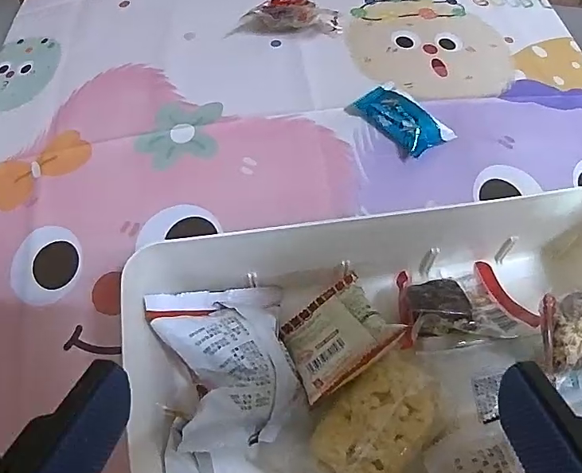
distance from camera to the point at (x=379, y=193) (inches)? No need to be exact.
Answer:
15
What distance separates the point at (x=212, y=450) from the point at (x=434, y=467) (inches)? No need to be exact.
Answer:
5
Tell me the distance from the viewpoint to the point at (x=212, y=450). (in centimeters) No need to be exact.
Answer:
25
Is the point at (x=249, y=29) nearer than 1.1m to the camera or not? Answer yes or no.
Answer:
yes
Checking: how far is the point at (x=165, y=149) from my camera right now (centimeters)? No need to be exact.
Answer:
39
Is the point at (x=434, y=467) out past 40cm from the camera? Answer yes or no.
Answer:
no
